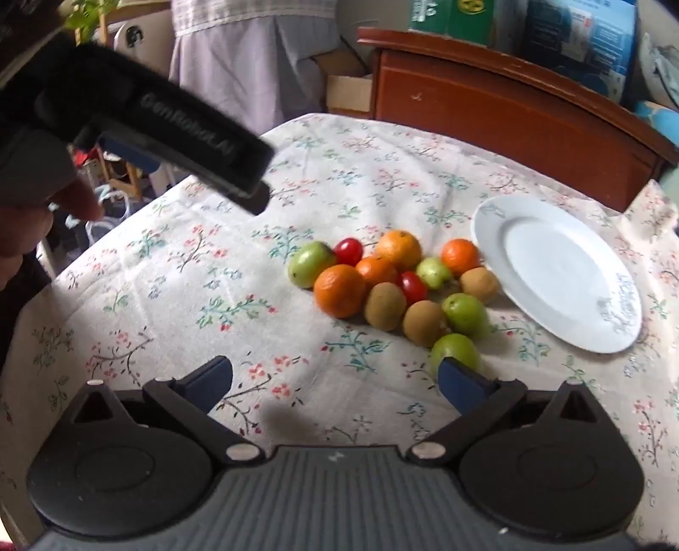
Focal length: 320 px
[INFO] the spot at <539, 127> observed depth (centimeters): 32
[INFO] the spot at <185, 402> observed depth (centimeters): 7
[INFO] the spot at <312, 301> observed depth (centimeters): 21
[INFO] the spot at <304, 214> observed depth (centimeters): 28
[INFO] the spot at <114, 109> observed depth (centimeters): 6
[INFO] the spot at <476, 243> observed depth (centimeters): 24
